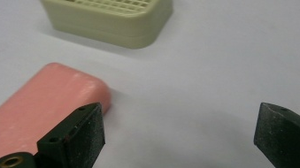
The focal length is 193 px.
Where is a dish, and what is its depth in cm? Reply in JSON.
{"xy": [109, 20], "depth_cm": 16.9}
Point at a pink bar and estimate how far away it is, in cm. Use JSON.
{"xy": [38, 110], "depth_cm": 11.8}
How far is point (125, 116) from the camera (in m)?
0.146
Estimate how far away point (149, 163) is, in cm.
12.7
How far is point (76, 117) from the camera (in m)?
0.078
